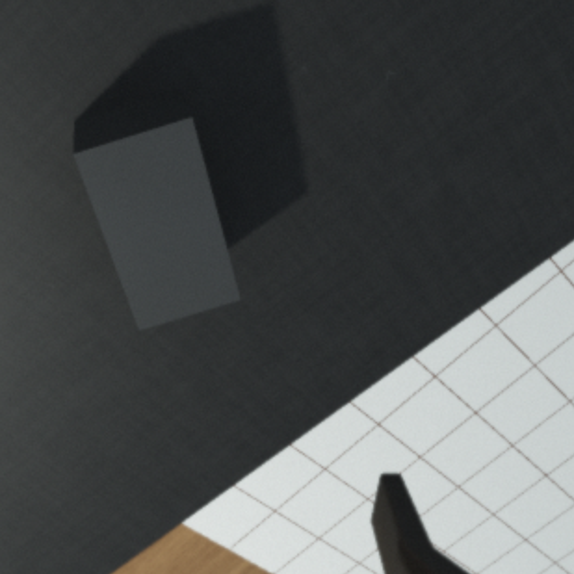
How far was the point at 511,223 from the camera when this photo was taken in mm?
388

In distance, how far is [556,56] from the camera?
351mm

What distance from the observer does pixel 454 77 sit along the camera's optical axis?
0.34m

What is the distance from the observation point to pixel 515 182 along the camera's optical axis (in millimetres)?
377

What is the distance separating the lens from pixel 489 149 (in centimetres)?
36.5

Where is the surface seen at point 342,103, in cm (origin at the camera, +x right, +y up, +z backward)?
(2.4, 8.3, -33.4)

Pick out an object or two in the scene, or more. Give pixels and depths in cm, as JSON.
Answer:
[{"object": "block", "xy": [156, 208], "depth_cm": 28.2}]

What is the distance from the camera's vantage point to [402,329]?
1.323 feet

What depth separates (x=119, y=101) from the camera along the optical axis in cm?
30.7

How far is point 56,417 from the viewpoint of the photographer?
0.37 m
